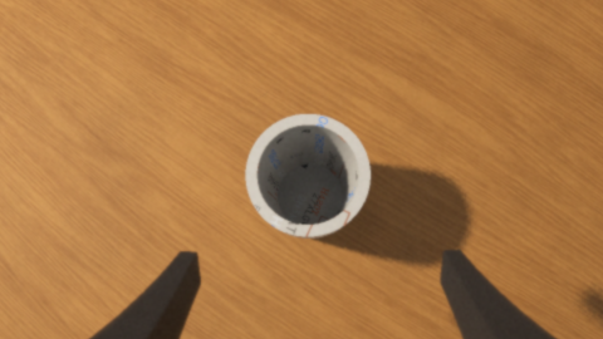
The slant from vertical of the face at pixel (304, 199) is 90 deg.
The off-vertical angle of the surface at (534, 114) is 90 deg.
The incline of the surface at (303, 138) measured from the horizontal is 88 deg.
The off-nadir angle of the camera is 11 deg.
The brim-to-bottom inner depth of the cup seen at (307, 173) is 63mm.
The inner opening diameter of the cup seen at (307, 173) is 39mm.
